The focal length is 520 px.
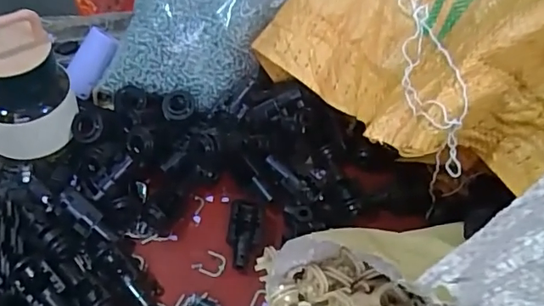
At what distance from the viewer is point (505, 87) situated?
13.91 inches

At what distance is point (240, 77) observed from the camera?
1.474ft

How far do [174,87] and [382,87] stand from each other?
0.170 m

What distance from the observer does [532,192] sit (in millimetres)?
226

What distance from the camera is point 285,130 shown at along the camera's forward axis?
17.76 inches

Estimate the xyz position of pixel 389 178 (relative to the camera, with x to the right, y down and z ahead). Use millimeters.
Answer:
(96, 21, 458)

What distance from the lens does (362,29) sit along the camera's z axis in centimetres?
41.1

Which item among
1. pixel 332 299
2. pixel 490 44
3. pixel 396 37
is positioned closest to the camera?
pixel 490 44

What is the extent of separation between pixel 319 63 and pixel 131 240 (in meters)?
0.199

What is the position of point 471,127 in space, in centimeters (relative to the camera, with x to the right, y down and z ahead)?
(13.2, -1.8, 37.5)

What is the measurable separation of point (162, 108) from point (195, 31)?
6.8cm

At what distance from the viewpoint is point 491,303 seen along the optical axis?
10.14 inches

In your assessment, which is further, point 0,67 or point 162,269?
point 162,269

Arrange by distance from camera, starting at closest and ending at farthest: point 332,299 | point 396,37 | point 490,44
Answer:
point 490,44 → point 332,299 → point 396,37

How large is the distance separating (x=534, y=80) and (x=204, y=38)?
0.769 feet

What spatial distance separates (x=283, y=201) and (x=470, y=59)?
0.165m

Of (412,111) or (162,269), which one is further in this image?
(162,269)

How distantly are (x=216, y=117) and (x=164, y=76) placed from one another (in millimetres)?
57

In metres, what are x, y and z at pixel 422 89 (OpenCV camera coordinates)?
(0.094, -0.041, 0.353)

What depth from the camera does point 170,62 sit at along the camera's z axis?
0.423 meters

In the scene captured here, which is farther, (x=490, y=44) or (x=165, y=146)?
(x=165, y=146)

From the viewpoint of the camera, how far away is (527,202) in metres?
0.227

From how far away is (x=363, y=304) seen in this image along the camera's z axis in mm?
360
